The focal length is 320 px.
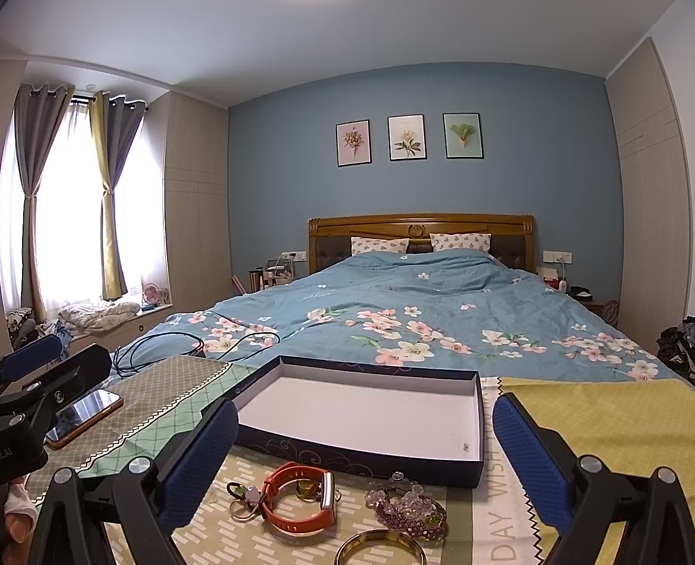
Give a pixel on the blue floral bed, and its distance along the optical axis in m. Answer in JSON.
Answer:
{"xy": [439, 316], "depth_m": 1.039}

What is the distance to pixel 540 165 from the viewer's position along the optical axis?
6.600 feet

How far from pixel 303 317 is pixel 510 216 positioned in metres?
1.817

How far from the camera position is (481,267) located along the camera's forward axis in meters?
1.824

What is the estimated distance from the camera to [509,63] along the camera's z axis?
6.330ft

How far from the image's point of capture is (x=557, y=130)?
6.245 feet

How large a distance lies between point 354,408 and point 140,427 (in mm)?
288

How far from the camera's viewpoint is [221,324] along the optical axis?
1139 mm

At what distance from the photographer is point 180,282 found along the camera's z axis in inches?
96.34

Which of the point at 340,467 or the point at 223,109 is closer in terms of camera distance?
the point at 340,467

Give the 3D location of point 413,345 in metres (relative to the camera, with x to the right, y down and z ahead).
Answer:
(0.158, 0.151, 0.734)

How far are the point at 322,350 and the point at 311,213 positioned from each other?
217.4cm

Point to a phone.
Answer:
(85, 416)

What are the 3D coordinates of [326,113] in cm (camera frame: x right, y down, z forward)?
(-20.1, -152.5, 254.5)

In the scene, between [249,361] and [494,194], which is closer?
[249,361]

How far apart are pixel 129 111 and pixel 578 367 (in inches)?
134.25

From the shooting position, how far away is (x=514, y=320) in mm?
1003

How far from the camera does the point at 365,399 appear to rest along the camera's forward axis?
391 millimetres

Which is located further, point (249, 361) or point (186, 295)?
point (186, 295)
